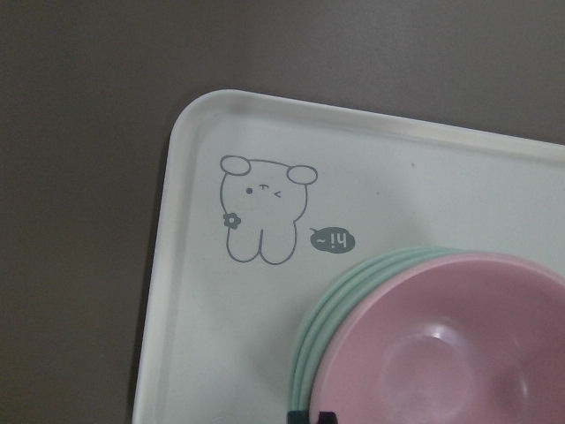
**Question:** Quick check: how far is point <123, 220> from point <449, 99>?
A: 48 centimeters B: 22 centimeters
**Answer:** B

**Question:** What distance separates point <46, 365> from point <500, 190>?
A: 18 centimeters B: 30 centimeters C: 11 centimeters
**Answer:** B

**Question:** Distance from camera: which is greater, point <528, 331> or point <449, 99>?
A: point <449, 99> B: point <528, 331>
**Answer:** A

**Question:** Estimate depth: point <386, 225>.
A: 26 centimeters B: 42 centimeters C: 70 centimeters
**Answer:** A

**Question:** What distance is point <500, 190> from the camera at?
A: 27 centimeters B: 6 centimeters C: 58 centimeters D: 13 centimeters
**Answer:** A

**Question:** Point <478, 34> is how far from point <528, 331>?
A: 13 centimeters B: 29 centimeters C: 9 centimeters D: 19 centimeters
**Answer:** D

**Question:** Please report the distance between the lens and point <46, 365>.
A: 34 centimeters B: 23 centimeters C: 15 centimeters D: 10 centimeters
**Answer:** B

